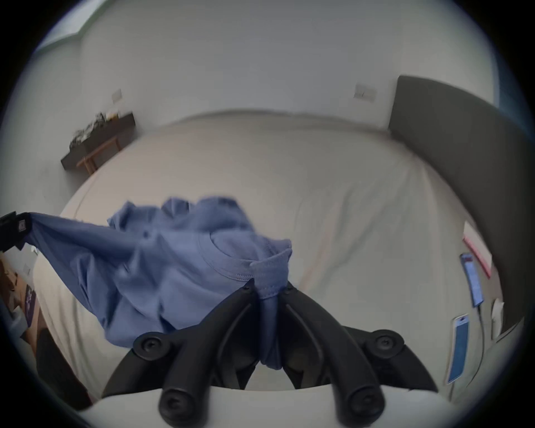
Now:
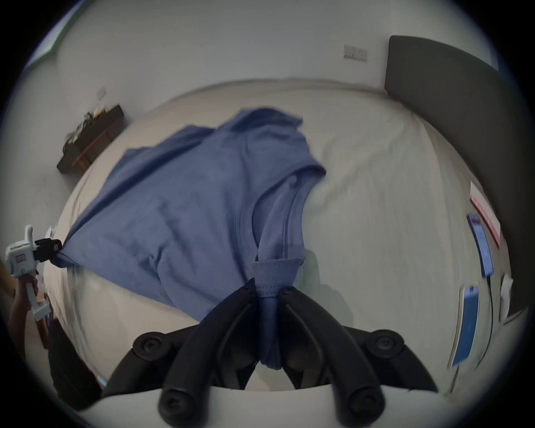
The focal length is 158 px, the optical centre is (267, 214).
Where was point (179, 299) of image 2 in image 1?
hidden
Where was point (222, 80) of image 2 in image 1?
[236, 110]
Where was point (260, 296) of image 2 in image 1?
on the gripper
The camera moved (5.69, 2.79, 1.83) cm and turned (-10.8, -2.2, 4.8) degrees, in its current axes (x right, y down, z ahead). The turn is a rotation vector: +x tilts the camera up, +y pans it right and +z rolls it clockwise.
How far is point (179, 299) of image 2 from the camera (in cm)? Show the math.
Same point in image 1: hidden, so can't triangulate
Depth by eye ≈ 14.2 cm
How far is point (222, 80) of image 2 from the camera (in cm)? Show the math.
Same point in image 1: (236, 110)
Lens distortion: too large to triangulate
Depth by eye ≈ 83.4 cm
